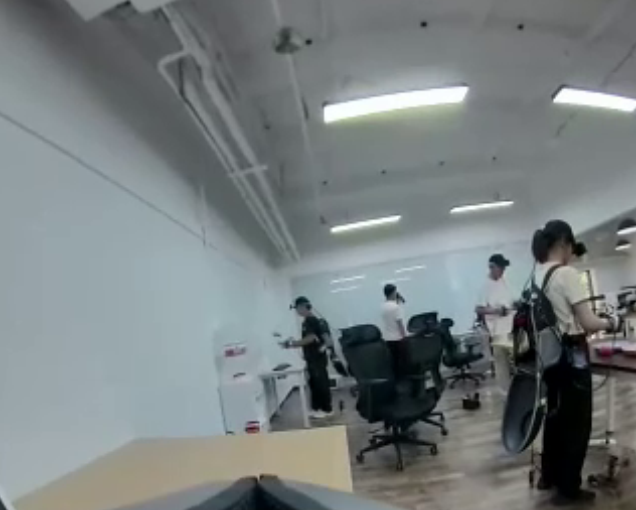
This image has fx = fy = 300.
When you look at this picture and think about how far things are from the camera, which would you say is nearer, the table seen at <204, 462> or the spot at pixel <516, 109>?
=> The table seen at <204, 462>.
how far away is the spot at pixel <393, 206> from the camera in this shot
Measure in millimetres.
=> 5523 mm.
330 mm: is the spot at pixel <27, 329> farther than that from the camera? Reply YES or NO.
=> YES.
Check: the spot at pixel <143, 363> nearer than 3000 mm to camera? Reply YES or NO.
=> YES.
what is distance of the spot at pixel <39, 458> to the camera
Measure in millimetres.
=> 559 mm.
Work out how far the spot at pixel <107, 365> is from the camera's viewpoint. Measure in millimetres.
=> 1027 mm.
